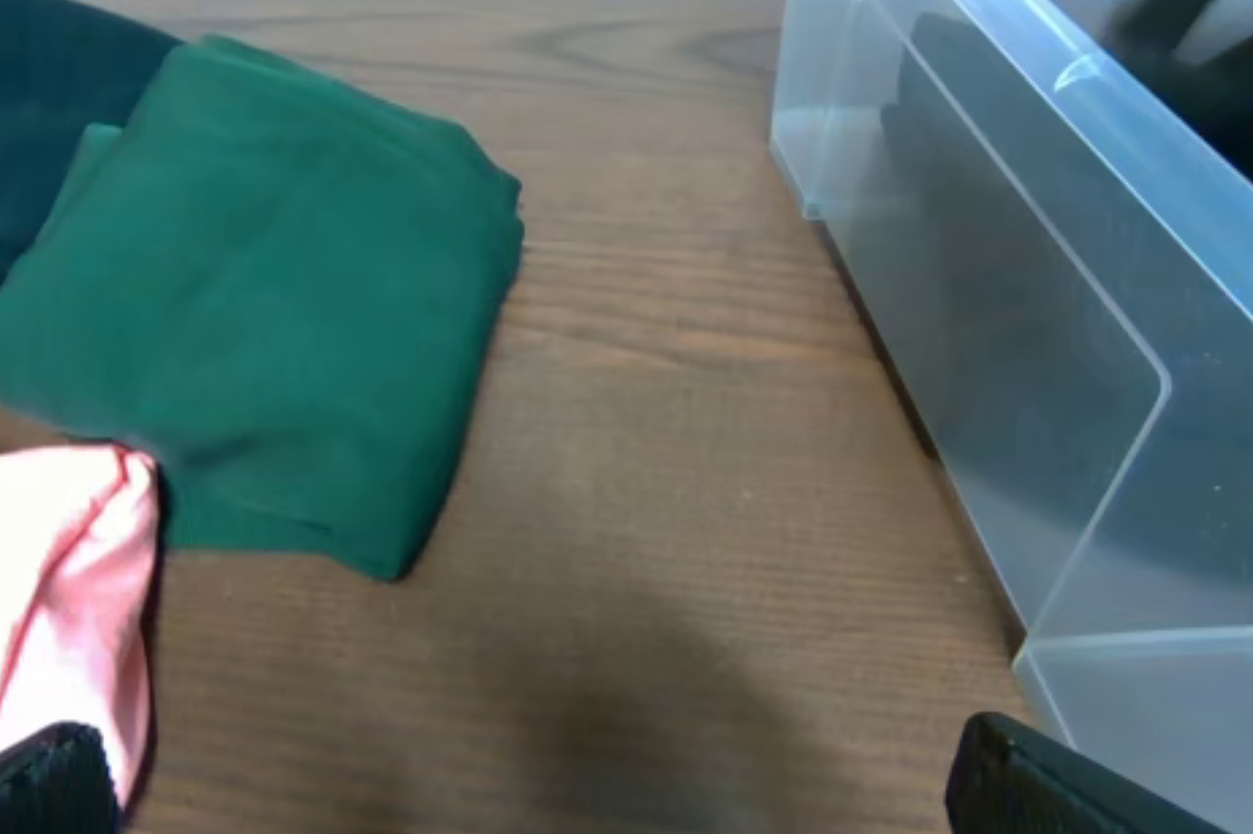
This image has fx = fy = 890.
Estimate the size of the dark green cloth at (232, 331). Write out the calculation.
True size ≈ 14.8 cm
Endpoints: (165, 510), (327, 80)
Size in the image = √((327 − 165)² + (510 − 80)²) = 460 px
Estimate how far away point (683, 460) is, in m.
0.28
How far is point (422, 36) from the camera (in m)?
0.48
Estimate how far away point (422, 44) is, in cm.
48.0
